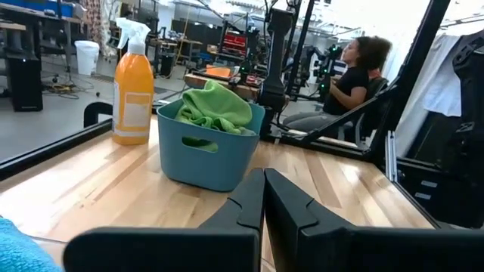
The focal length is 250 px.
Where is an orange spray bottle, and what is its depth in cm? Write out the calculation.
Position in the image: (133, 76)
Edge pixels: (131, 144), (136, 21)
Apparent size = sqrt((136 - 131)**2 + (144 - 21)**2) = 123 px
Real size ~ 25.5 cm
Depth = focal length * real size / apparent size = 250 * 25.5 / 123 = 51.8 cm
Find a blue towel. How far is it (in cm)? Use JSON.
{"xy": [24, 257], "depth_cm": 17.7}
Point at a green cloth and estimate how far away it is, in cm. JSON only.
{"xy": [214, 109], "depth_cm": 48.9}
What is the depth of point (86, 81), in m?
4.41
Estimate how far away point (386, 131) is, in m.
0.72
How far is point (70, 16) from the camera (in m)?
4.43
